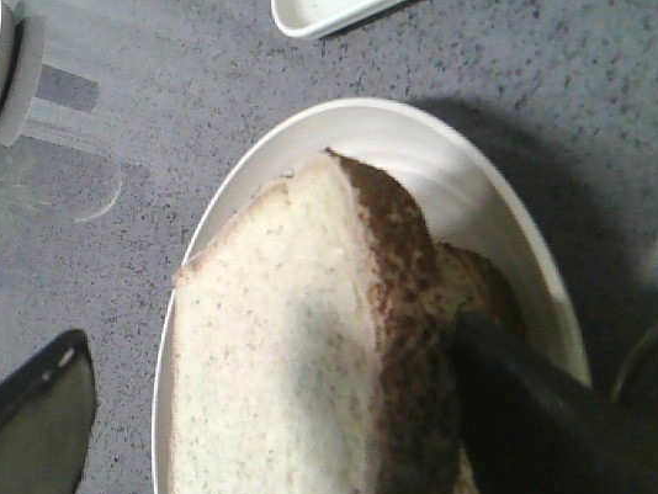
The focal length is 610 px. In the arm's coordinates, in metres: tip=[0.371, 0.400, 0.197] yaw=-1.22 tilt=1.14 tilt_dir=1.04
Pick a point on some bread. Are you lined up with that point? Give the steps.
Bread: pixel (313, 387)
Where the gripper would land if lowered straight down: (313, 371)
Offset right in the picture: about -0.001 m
Offset up in the picture: about -0.003 m
Picture right, in the arm's axes = (cos(yaw), sin(yaw)) = (cos(-1.22), sin(-1.22)) = (0.344, -0.939)
Picture up, in the arm's axes = (-sin(yaw), cos(yaw)) = (0.939, 0.344)
Move = offset right * picture right + offset up * picture up = -0.001 * (0.344, -0.939) + (-0.003) * (0.939, 0.344) = (-0.003, 0.000) m
Target = tip + move = (0.371, 0.400) + (-0.003, 0.000) = (0.368, 0.400) m
Distance to move = sqrt((-0.003)^2 + 0.000^2) = 0.003 m
Lined up (within 0.02 m)? 0.003 < 0.02, so yes
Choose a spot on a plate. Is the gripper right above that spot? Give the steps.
Plate: pixel (472, 208)
Where the gripper would land if lowered straight down: (313, 371)
Offset right in the picture: about 0.002 m
Offset up in the picture: about 0.048 m
Picture right, in the arm's axes = (cos(yaw), sin(yaw)) = (cos(-1.22), sin(-1.22)) = (0.344, -0.939)
Picture up, in the arm's axes = (-sin(yaw), cos(yaw)) = (0.939, 0.344)
Move = offset right * picture right + offset up * picture up = 0.002 * (0.344, -0.939) + 0.048 * (0.939, 0.344) = (0.046, 0.015) m
Target = tip + move = (0.371, 0.400) + (0.046, 0.015) = (0.417, 0.415) m
Distance to move = sqrt(0.046^2 + 0.015^2) = 0.048 m
Lined up (within 0.02 m)? 0.048 >= 0.02, so no
